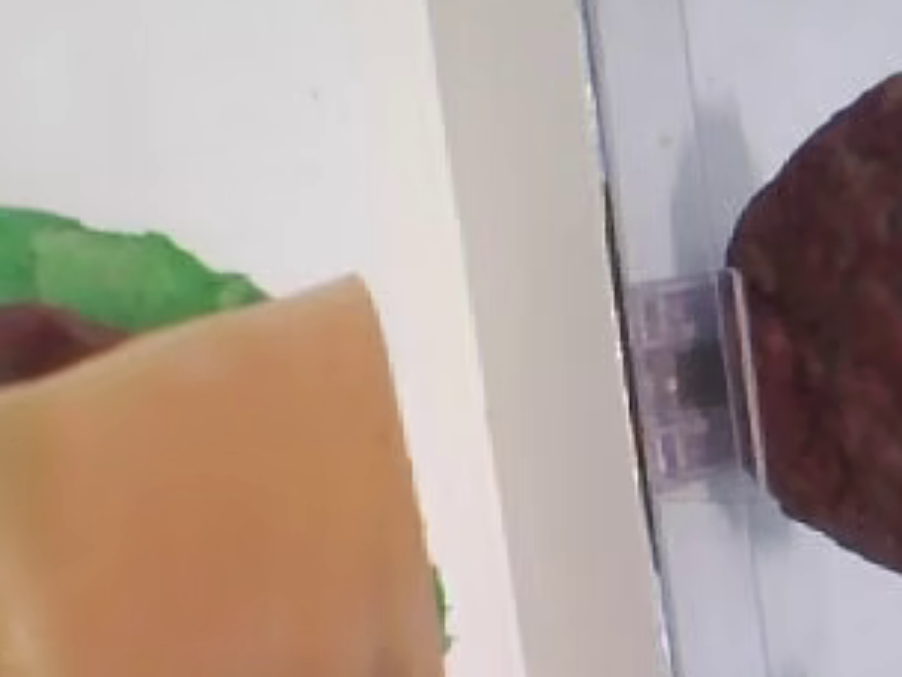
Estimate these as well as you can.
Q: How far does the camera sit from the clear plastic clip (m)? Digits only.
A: 0.249
